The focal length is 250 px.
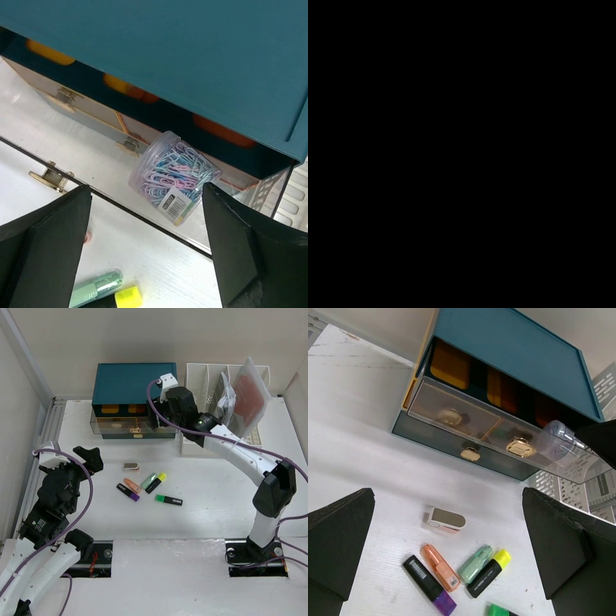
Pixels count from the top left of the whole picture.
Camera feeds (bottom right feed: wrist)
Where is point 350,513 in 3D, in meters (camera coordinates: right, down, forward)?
(-0.053, 0.024, 0.117)

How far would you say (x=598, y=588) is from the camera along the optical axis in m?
0.072

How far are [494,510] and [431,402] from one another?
26.1cm

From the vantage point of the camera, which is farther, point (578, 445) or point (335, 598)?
point (578, 445)

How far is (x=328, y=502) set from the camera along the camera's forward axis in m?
0.385

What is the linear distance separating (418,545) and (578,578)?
0.366 meters

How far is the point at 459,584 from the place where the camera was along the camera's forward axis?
0.406m

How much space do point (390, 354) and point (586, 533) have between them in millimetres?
645

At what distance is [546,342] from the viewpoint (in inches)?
19.72

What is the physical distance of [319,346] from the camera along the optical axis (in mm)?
526

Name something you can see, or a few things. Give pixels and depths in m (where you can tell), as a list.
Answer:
- orange highlighter [440,566]: 0.405 m
- pale green highlighter [475,563]: 0.437 m
- yellow cap [502,558]: 0.464 m
- clear drawer [506,436]
- purple cap [444,603]: 0.378 m

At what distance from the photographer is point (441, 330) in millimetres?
341

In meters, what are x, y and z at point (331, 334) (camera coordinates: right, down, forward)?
(-0.296, -0.290, 0.560)

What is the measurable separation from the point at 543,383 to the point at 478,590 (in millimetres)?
356

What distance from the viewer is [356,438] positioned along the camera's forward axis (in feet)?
1.514

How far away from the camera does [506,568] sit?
474mm

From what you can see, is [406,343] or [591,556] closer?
[591,556]

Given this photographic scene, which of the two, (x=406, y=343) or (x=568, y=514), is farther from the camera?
(x=406, y=343)
